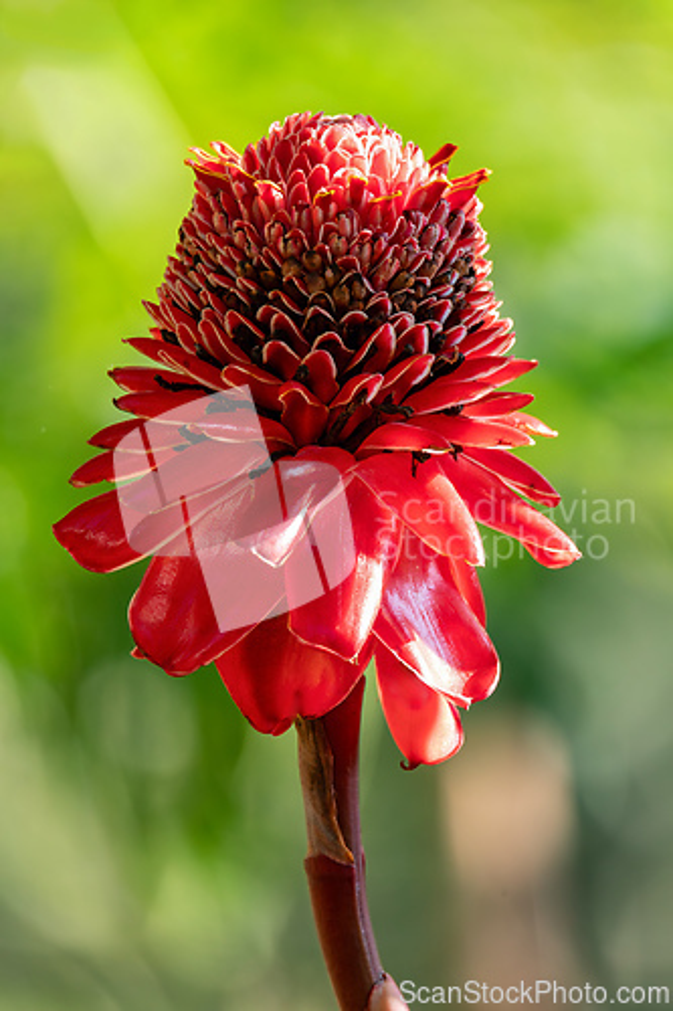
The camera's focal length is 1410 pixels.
If I drew a straight line from the red petal located at 358,587 to the point at 490,474, how long would it be?
a. 4.5 centimetres
b. 6.5 centimetres
b. 6.5 centimetres
Find the depth of the point at 490,474.
a. 77.9 centimetres
b. 42.2 centimetres
c. 22.8 centimetres
d. 143.8 centimetres
b. 42.2 centimetres
Is the gap between the camera and the point at 475,318 smaller than 20 centimetres?
a. Yes
b. No
b. No
Need depth of the red petal located at 358,587 from the camera.
a. 22.6 centimetres
b. 8.0 centimetres
c. 13.4 centimetres
d. 38.2 centimetres
d. 38.2 centimetres
the depth at the point at 358,571?
a. 110.1 centimetres
b. 22.8 centimetres
c. 65.2 centimetres
d. 38.6 centimetres
d. 38.6 centimetres
The point at 449,676 is how far from the camera?
a. 24.1 centimetres
b. 38.6 centimetres
b. 38.6 centimetres
Estimate the real-world distance between the point at 449,676 and the point at 475,318.
a. 16.6 centimetres
b. 8.1 centimetres
c. 11.6 centimetres
d. 5.7 centimetres
c. 11.6 centimetres
